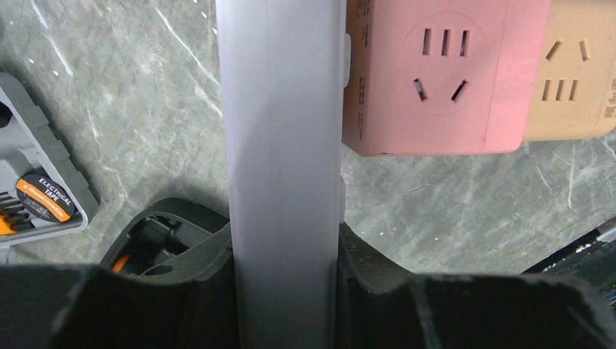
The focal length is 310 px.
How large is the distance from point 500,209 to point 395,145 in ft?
0.594

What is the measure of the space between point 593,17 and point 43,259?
0.416 meters

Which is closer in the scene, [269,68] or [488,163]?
[269,68]

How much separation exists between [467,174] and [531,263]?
0.108 meters

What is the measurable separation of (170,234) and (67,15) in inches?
6.38

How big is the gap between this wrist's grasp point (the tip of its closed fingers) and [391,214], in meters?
0.120

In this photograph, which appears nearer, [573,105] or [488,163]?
[573,105]

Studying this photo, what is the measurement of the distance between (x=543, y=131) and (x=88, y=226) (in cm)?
32.4

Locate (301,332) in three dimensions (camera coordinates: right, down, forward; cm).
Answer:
(-0.2, 4.7, 9.5)

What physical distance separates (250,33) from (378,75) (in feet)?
0.141

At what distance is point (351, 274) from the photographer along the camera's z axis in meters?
0.075

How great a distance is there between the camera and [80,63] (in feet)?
0.673

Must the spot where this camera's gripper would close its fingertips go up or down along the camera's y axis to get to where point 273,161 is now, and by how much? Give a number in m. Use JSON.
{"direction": "up", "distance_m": 0.021}

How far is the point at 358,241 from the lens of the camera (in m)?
0.101

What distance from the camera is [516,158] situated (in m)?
0.217

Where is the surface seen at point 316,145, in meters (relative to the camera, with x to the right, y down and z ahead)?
(0.002, -0.008, 0.079)

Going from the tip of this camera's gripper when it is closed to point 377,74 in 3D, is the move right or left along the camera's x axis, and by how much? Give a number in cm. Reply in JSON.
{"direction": "right", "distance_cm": 2.8}

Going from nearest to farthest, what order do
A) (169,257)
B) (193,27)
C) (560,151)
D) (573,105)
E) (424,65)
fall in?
(424,65) < (573,105) < (193,27) < (560,151) < (169,257)

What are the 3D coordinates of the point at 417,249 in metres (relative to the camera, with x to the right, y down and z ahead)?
(0.091, 0.060, 0.259)

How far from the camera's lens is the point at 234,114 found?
7.7 centimetres

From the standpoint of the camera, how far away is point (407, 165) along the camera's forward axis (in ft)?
0.738

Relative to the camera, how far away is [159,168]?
23.8 centimetres

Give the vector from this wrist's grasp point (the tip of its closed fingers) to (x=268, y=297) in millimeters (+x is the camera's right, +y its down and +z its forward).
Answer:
(-5, 18, -58)

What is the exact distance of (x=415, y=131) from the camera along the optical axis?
0.102 metres

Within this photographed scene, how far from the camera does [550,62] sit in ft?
0.378

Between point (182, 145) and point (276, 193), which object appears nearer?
point (276, 193)

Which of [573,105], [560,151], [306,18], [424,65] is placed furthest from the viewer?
[560,151]
